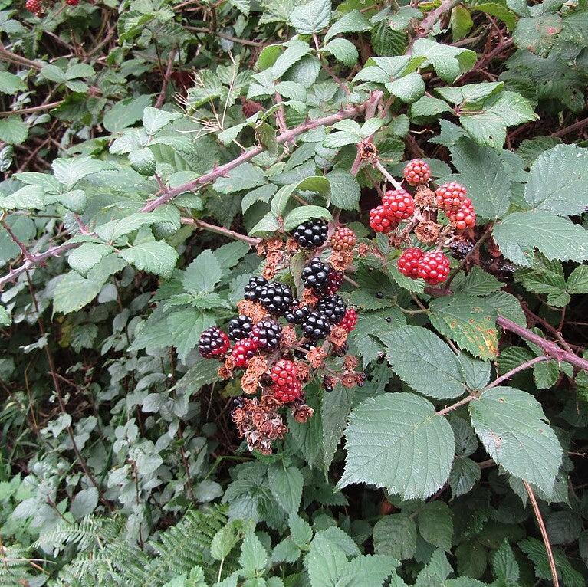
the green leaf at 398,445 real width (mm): 60
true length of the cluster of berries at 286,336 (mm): 127
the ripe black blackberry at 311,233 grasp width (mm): 16
